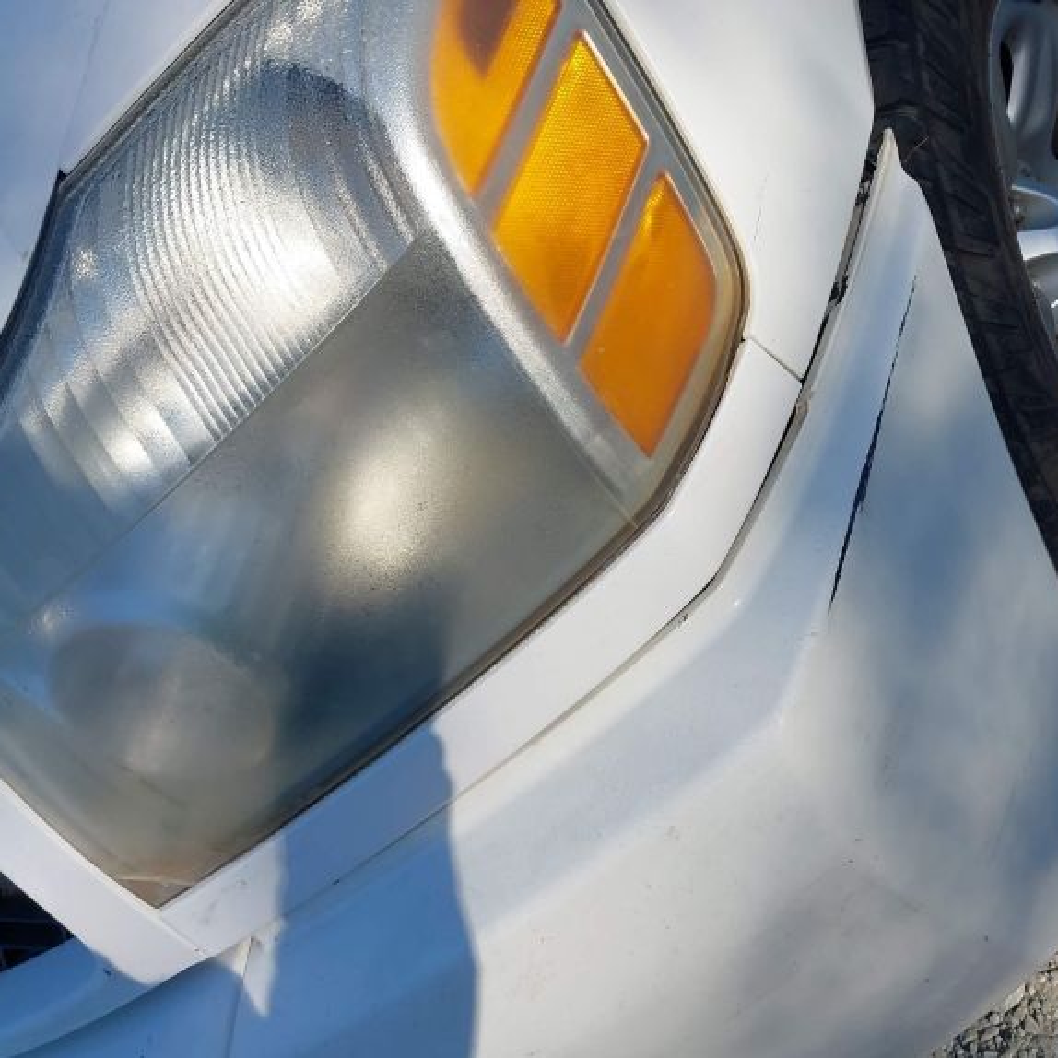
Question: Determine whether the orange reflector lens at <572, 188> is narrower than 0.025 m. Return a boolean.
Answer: False

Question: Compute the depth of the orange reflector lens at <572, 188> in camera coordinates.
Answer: Roughly 1.01 m.

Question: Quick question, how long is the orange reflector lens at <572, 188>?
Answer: Roughly 0.13 m.

